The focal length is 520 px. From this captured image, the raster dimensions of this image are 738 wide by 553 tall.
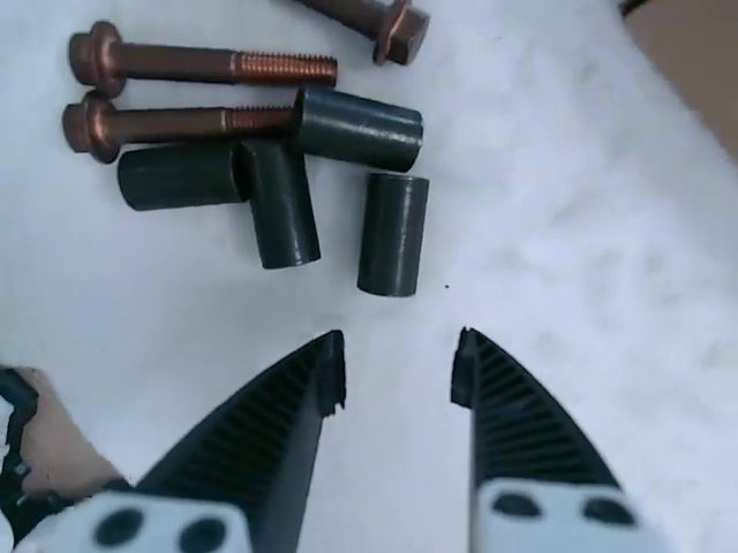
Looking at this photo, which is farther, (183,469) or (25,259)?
(25,259)

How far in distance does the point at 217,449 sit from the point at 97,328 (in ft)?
0.358

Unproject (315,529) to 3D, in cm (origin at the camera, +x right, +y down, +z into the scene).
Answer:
(-2.2, 9.1, 18.7)

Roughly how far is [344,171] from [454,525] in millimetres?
130

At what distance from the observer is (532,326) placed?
17.5cm

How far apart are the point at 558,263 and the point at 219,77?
0.122m

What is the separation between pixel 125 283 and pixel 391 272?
91mm

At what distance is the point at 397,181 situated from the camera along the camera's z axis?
15.6 centimetres

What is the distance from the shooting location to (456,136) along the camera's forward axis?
16.5cm

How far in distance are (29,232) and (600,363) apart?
0.643ft

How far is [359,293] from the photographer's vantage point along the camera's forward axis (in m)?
0.175

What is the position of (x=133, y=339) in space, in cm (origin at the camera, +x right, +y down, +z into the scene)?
(-8.4, 2.1, 18.0)

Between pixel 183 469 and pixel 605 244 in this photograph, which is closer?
pixel 183 469

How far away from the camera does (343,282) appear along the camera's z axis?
0.572ft

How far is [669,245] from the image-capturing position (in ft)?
0.558

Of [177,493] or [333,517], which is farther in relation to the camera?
[333,517]

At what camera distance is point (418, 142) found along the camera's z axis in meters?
0.152

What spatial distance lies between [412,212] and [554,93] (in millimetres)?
58

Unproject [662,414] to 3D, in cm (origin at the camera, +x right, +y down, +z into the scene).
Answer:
(9.8, 4.7, 17.9)

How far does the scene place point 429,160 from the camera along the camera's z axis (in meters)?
0.167

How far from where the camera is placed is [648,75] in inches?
6.34
